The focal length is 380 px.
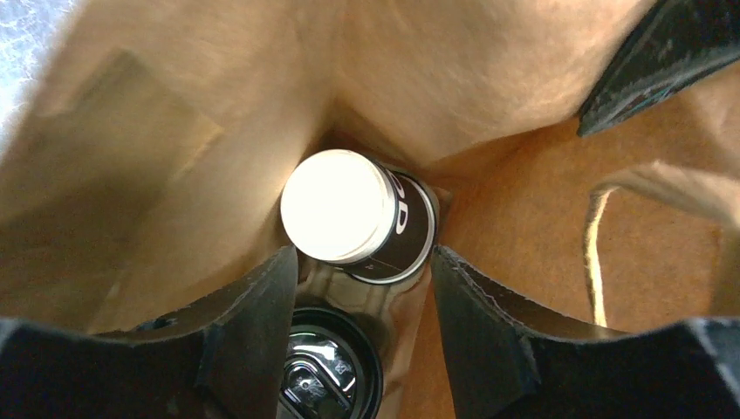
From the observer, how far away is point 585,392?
0.050 m

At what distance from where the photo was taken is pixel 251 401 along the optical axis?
8.9cm

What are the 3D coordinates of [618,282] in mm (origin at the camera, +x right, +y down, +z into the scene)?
(89, 26, 134)

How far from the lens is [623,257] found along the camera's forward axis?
13.4 centimetres

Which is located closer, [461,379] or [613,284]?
[461,379]

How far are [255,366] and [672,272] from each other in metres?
0.130

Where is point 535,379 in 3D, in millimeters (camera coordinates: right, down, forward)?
(26, 26, 58)

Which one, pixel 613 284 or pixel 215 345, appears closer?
pixel 215 345

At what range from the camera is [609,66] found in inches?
3.59

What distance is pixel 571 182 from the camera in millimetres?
158

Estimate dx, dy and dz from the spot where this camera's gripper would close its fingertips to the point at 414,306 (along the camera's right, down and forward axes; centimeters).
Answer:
(3.8, 5.9, 14.7)

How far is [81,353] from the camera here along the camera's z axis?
0.135ft

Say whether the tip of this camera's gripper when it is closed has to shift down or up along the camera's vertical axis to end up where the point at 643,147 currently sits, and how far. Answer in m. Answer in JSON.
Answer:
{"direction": "up", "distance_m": 0.039}

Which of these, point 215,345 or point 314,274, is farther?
point 314,274

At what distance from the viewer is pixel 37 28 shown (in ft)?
0.706

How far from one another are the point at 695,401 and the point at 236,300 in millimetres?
82

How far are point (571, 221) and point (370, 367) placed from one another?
154 millimetres

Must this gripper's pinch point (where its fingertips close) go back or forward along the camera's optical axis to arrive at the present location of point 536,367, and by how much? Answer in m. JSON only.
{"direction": "back", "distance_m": 0.092}

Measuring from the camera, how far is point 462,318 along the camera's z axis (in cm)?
10.2

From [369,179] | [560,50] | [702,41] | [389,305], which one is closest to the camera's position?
[702,41]

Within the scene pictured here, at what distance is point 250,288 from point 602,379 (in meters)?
0.078

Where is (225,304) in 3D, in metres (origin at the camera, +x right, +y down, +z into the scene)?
(-0.033, 0.022, 0.087)

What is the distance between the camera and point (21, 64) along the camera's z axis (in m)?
0.212

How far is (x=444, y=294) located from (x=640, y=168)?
8.2 cm

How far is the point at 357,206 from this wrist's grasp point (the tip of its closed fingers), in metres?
0.045

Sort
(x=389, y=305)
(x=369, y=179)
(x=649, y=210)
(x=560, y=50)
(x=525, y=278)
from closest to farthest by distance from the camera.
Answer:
(x=560, y=50) < (x=649, y=210) < (x=525, y=278) < (x=369, y=179) < (x=389, y=305)
